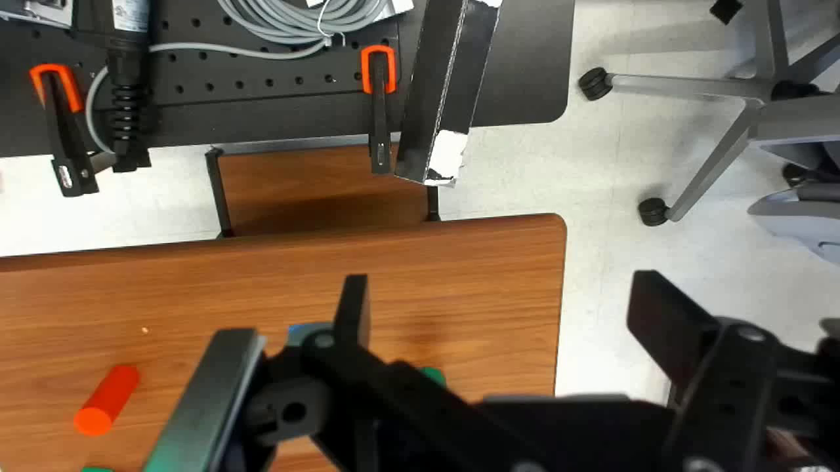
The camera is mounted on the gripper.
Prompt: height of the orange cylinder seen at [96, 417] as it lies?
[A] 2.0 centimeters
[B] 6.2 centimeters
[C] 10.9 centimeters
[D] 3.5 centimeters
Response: B

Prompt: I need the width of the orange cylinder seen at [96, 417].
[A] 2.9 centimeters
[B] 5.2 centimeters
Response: A

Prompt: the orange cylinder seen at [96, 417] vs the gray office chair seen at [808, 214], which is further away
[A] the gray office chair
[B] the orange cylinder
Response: A

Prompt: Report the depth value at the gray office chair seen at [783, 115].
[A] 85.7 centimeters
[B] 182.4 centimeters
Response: A

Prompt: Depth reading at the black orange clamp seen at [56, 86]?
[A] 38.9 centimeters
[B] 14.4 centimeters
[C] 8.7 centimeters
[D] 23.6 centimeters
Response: A

